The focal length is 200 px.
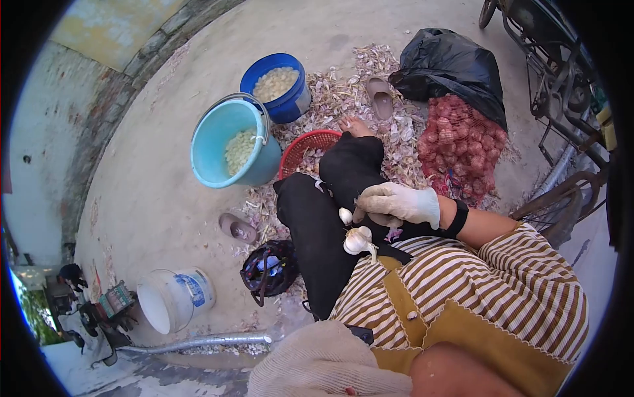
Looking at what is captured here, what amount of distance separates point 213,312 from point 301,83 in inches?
48.56

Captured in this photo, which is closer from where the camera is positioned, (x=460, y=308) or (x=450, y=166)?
(x=460, y=308)

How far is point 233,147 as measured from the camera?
2.788 feet

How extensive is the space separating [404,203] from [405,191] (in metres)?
0.02

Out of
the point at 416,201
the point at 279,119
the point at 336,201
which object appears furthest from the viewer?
the point at 279,119

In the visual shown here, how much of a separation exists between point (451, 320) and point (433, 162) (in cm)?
74.7

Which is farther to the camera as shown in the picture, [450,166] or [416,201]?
[450,166]

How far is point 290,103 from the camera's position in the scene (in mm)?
709

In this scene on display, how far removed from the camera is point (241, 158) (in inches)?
33.43

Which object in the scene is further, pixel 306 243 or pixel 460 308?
pixel 306 243

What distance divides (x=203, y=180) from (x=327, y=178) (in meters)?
0.47

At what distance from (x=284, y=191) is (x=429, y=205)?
0.30 metres

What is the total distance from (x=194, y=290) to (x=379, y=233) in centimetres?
90.5

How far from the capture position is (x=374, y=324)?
0.20 meters

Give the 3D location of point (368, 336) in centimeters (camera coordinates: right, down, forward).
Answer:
(5.8, 13.9, 17.1)

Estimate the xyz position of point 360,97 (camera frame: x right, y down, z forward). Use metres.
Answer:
(0.207, -0.453, 0.790)

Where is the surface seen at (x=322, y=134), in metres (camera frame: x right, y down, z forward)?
(0.041, -0.263, 0.775)

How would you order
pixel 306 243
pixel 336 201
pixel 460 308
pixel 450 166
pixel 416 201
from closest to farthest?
pixel 460 308 < pixel 416 201 < pixel 306 243 < pixel 336 201 < pixel 450 166

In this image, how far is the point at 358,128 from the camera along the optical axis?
2.496 ft

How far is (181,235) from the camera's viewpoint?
1.02 metres

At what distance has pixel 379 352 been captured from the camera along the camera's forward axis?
0.16 metres

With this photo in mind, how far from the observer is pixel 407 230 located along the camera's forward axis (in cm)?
34.7

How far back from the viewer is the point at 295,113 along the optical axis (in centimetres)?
78.9
